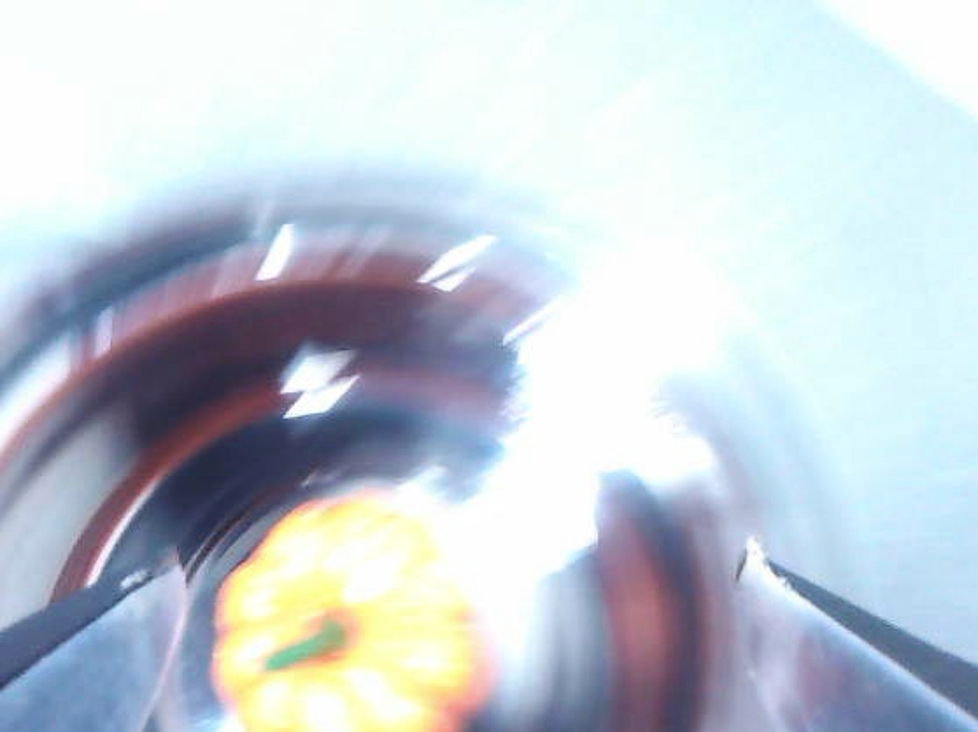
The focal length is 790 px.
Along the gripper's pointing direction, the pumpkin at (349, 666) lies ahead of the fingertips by 2.8 inches.
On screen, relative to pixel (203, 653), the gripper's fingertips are higher.
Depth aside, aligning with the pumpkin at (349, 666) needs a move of 1.3 inches left and 3.0 inches down.
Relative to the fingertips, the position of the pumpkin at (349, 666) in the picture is lower.
